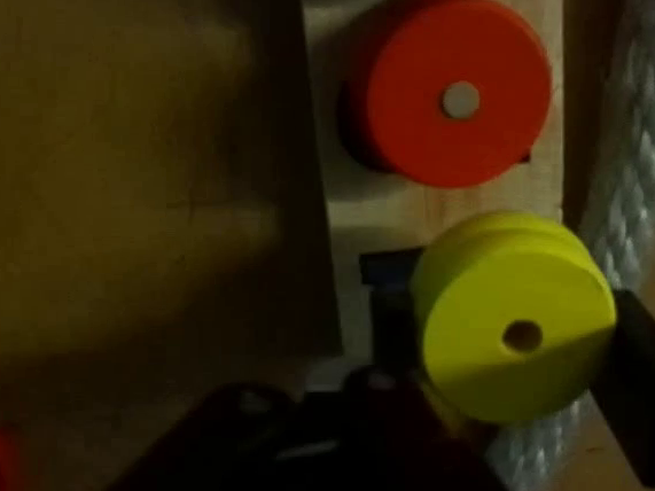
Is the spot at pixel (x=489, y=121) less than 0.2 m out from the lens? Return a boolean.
true
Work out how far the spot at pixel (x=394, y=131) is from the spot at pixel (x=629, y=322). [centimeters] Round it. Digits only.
6
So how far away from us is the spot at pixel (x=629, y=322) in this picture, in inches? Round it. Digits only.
6
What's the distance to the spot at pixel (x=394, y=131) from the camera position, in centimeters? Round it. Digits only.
16
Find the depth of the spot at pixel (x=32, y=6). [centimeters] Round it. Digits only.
18
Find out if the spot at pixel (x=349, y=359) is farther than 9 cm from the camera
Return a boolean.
true
